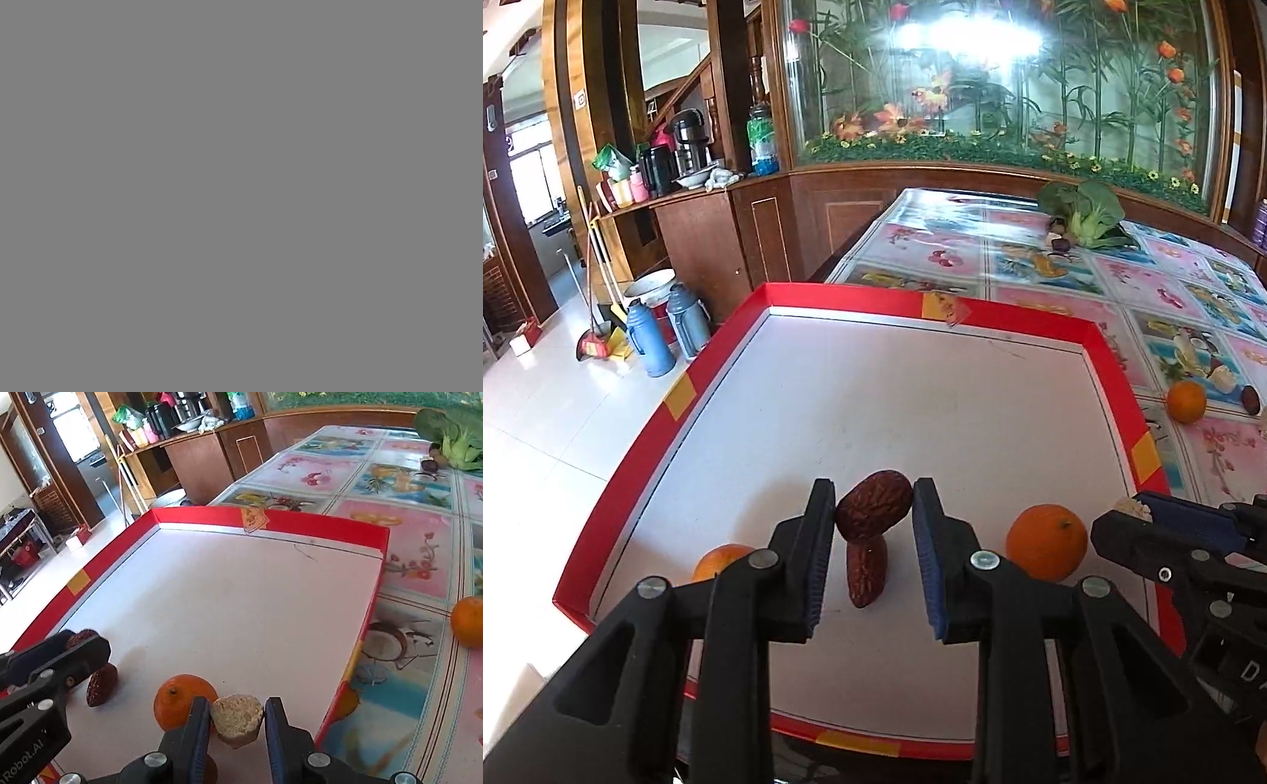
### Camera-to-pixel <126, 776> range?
6.0 cm

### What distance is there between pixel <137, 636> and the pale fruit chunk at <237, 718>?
12.0 cm

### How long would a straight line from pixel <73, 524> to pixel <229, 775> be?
390.0 cm

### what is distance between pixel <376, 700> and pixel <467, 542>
17.6 cm

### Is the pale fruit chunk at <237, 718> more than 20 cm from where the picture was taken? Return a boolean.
false

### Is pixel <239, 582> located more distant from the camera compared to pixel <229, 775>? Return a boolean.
true

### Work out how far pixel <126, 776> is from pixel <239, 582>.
16.6 cm

